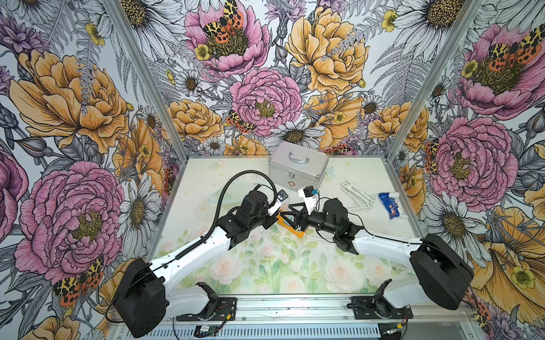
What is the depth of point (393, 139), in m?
1.191
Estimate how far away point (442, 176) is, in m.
0.881
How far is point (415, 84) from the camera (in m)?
0.955
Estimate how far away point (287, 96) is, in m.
0.991
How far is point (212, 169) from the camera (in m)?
1.202
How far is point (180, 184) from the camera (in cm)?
112.4
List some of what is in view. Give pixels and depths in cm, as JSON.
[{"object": "blue snack packet", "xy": [391, 204], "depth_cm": 99.7}, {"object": "white power strip cable", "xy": [364, 200], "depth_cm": 103.1}]
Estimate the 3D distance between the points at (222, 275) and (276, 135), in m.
0.721
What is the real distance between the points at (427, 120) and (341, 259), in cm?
72.6
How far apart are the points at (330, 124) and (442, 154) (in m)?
0.498
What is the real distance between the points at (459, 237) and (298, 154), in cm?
71.0
